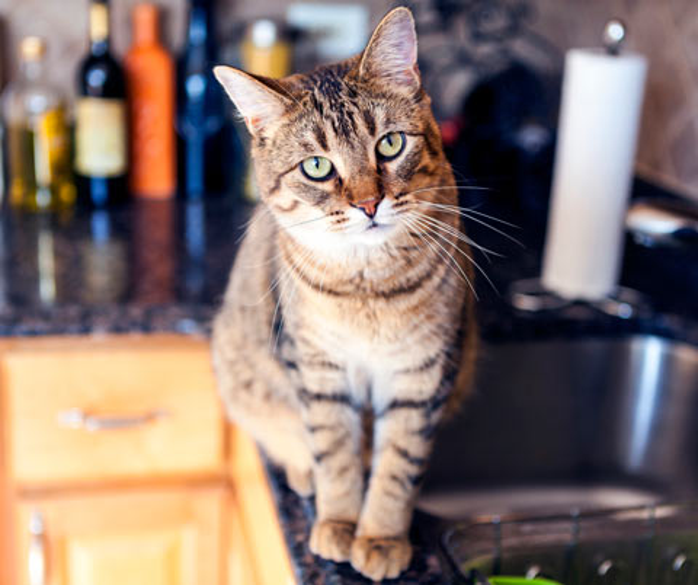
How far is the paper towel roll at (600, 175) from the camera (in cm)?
131.2
